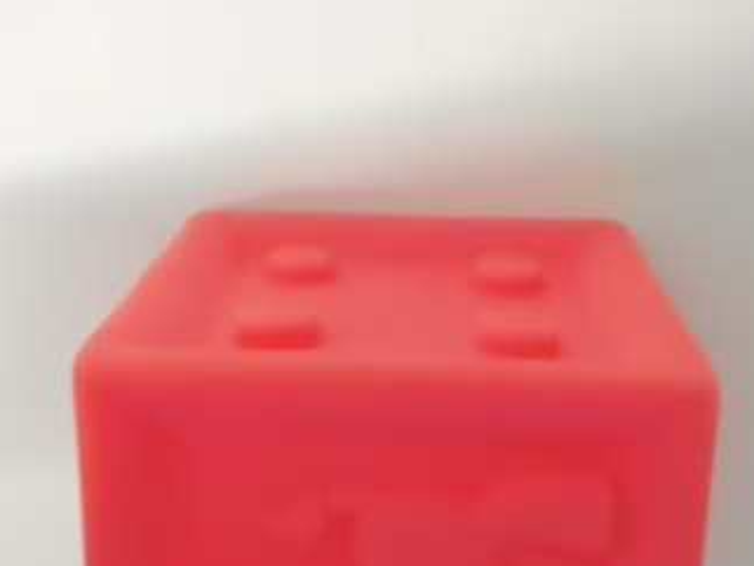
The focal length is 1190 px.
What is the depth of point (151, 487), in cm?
10.0
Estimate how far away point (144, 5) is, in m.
0.137
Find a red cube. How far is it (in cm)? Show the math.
Position in the image: (398, 454)
Opposite edges: (88, 535), (703, 535)
Span in pixels = 703 - 88 = 615 px
True span ~ 5.2 cm
Distance from the camera = focal length * true span / span in pixels = 1190 * 5.2 / 615 = 10.1 cm
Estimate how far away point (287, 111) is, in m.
0.141
